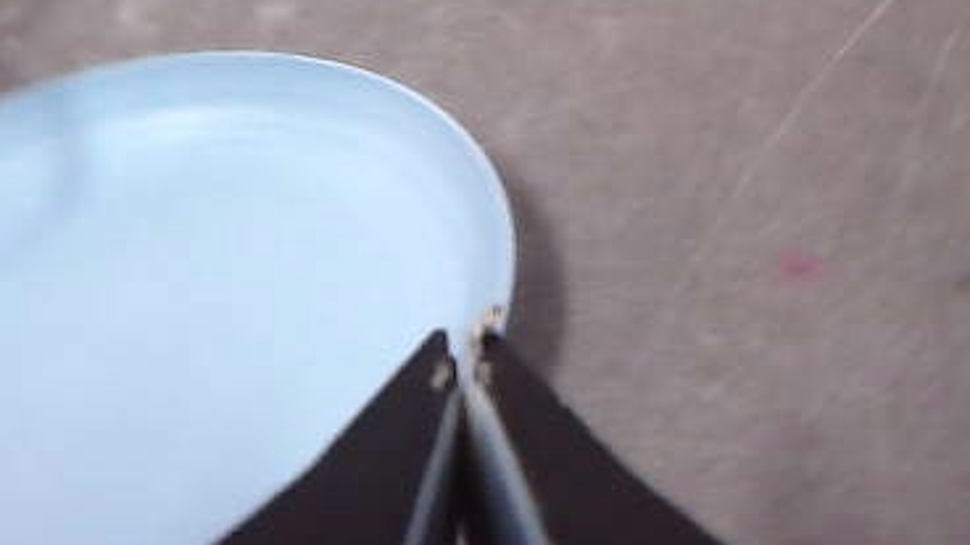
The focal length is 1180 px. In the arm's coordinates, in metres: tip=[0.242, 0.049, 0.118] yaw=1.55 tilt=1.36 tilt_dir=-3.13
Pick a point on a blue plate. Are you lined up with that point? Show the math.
Blue plate: pixel (77, 322)
Spot straight below the gripper: below the picture
Error right in the picture ≈ -0.117 m
Error up in the picture ≈ 0.133 m
Picture right, in the arm's axes = (cos(yaw), sin(yaw)) = (cos(1.55), sin(1.55)) = (0.021, 1.000)
Picture up, in the arm's axes = (-sin(yaw), cos(yaw)) = (-1.000, 0.021)
Move = error right * picture right + error up * picture up = -0.117 * (0.021, 1.000) + 0.133 * (-1.000, 0.021) = (-0.135, -0.114) m
Goal = tip + move = (0.242, 0.049) + (-0.135, -0.114) = (0.107, -0.065) m
Length of the move = sqrt((-0.135)^2 + (-0.114)^2) = 0.177 m
Lined up (within 0.02 m)? 0.177 >= 0.02, so no
